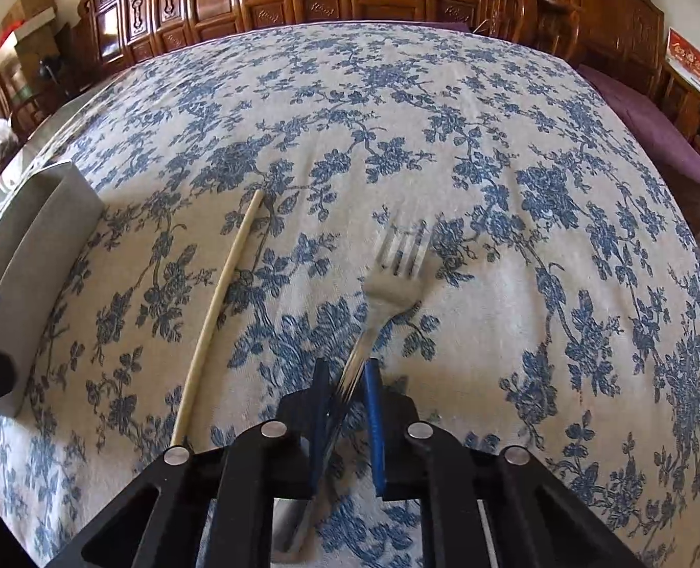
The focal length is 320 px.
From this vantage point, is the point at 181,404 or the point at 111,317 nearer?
the point at 181,404

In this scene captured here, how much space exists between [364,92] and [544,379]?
0.885 feet

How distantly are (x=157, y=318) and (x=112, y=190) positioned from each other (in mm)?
168

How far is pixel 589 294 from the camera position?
14.1 centimetres

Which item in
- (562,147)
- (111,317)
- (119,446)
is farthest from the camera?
(562,147)

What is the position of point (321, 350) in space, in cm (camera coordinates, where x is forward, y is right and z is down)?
(13.6, -1.3, 2.9)

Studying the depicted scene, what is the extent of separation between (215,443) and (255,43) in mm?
574

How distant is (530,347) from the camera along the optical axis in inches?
5.09

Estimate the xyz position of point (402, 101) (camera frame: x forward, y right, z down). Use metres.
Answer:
(0.246, 0.048, -0.164)

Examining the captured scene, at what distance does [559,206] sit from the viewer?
0.17 m

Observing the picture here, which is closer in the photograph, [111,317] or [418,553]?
[418,553]

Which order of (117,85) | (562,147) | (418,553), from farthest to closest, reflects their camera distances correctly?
(117,85)
(562,147)
(418,553)

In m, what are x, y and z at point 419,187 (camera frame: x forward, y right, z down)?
(0.185, 0.043, -0.060)

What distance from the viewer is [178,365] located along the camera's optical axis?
135mm

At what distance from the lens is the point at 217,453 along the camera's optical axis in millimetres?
72

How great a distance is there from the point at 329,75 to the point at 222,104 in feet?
0.39

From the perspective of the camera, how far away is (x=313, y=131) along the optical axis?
0.22 metres

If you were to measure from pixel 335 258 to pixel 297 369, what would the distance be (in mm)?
60

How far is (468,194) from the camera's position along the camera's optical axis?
181 millimetres

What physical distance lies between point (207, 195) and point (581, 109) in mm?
413

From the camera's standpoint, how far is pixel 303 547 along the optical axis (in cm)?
9.2

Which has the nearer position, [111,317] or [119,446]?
[119,446]

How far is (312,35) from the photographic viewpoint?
0.40 metres
